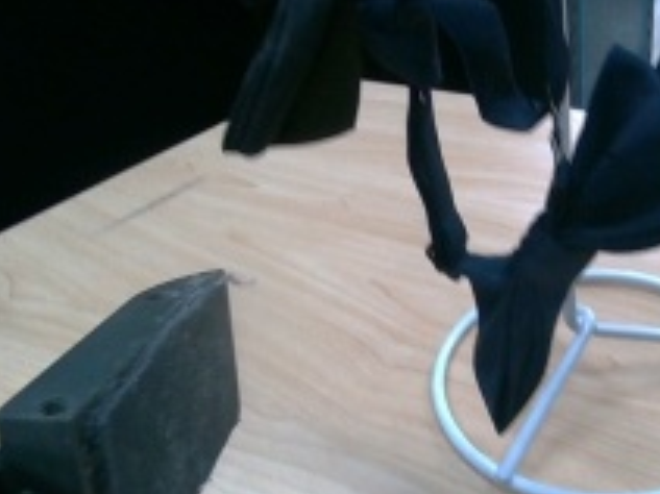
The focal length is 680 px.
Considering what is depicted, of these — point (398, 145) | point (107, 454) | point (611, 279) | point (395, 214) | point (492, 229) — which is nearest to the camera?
point (107, 454)

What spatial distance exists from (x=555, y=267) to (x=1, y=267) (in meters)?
0.408

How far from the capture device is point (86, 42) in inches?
43.85

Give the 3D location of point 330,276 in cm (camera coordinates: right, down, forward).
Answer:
(0.2, 1.6, 37.5)

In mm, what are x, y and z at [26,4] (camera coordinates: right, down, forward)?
(-411, -336, 1048)

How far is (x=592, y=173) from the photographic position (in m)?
0.141

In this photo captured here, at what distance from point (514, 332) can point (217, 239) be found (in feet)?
0.990

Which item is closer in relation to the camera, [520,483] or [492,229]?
[520,483]

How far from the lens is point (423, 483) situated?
0.802 ft

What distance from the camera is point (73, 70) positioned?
110.8cm

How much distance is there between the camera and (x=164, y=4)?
47.17 inches

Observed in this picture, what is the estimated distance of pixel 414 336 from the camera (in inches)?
12.44

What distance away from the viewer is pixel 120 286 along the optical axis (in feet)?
1.368

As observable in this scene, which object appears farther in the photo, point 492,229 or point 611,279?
point 492,229

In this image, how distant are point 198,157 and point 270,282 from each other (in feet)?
0.685

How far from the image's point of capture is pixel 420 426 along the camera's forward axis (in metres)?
0.268

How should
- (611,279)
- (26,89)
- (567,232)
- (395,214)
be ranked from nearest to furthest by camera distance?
1. (567,232)
2. (611,279)
3. (395,214)
4. (26,89)

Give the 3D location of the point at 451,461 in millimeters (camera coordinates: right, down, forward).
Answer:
(46, 81, 250)

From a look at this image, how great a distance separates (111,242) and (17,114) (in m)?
0.685

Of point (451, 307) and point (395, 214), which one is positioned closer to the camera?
point (451, 307)

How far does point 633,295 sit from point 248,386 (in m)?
0.183

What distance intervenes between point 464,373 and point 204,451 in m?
0.214

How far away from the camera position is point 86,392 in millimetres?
69
